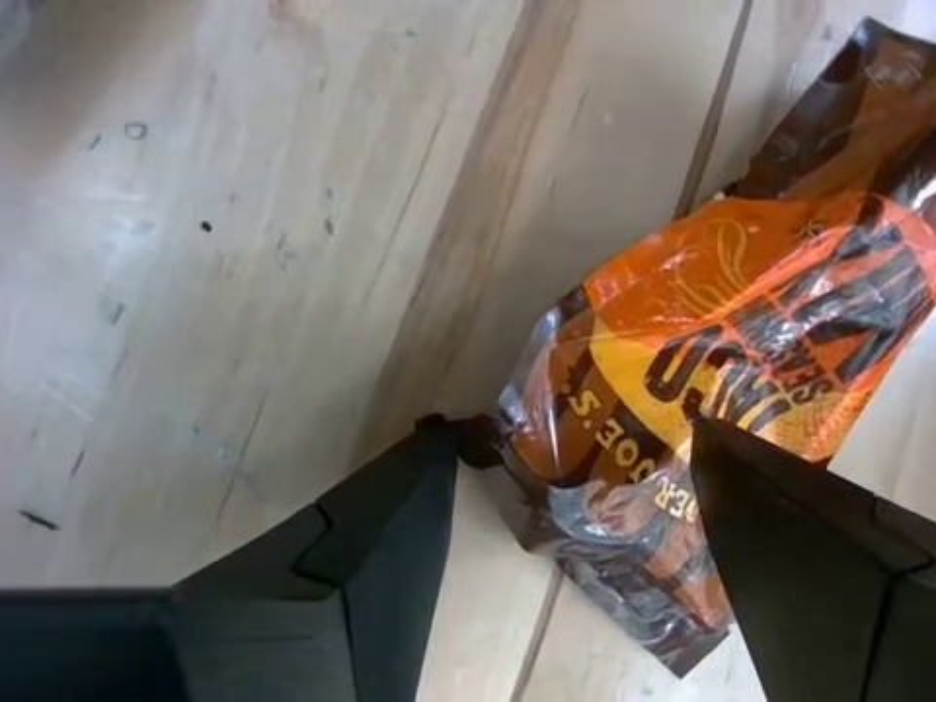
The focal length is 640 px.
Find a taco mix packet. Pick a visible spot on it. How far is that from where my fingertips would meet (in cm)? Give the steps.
Where the fingertips would meet: pixel (588, 458), depth: about 10.9 cm
Taco mix packet: pixel (745, 320), depth: about 9.3 cm
Forward = object depth - fingertip depth = 9.3 - 10.9 = -1.6 cm
Right of the fingertips: about 2.2 cm
Down from the fingertips: about -2.3 cm
Total distance = sqrt(forward^2 + right^2 + down^2) = sqrt((-1.6)^2 + 2.2^2 + (-2.3)^2) = 3.6 cm
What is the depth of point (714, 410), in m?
0.09
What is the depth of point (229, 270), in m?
0.08
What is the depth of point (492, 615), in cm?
10.0
